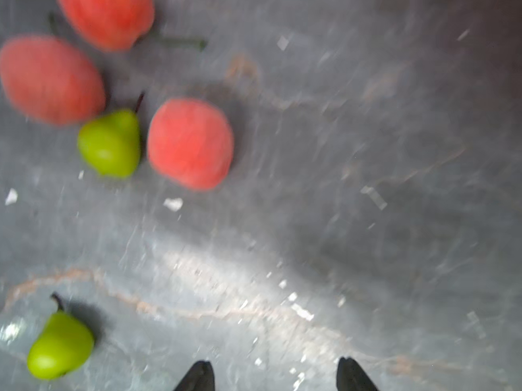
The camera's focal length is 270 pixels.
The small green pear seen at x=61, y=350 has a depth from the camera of 15.6 cm.
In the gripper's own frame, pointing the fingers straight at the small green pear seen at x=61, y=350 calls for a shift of 12.3 cm left and 4.6 cm down.
